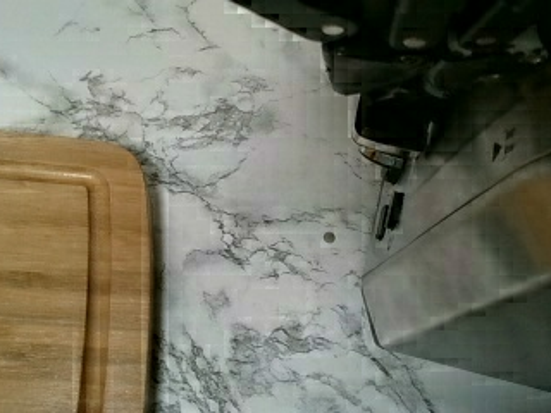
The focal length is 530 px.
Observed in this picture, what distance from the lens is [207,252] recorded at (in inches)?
10.25

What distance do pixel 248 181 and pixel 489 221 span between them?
15.8 cm

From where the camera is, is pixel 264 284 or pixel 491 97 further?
pixel 264 284

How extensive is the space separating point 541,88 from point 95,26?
9.80 inches

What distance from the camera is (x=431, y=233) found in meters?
0.164

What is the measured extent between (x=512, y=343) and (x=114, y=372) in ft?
0.503

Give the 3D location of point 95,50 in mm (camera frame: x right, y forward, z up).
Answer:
(-97, 291, 84)

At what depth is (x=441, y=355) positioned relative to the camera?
0.212 m

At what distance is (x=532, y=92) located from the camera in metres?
0.121

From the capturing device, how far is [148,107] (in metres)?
0.283

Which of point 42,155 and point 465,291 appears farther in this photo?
point 42,155

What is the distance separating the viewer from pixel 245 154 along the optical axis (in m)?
0.279

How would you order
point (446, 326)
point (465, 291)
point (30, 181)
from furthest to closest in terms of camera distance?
point (30, 181), point (446, 326), point (465, 291)

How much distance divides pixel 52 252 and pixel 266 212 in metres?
0.100

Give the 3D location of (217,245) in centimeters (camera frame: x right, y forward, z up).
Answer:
(-2.8, 26.2, -1.9)

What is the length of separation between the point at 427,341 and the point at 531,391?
0.096 metres

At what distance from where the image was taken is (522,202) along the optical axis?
0.121m

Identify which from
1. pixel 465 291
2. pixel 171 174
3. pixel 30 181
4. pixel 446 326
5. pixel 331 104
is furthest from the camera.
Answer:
pixel 331 104

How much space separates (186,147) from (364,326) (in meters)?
0.127

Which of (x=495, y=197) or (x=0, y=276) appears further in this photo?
(x=0, y=276)

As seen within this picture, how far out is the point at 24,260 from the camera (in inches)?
9.15

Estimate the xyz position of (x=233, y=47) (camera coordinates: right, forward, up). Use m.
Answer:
(-0.024, 0.300, 0.090)

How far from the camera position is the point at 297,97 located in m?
0.294
